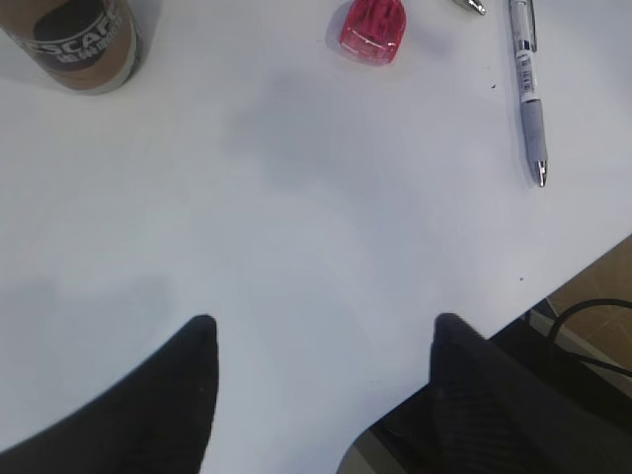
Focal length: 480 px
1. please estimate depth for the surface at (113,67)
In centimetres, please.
26.5 centimetres.
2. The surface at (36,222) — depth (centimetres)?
27.8 centimetres.
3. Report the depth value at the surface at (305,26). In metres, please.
0.309 metres.
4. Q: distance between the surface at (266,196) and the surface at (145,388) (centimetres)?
21.5 centimetres.
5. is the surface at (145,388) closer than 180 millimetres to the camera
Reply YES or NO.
YES.
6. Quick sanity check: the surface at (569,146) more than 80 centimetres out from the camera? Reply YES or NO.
NO.
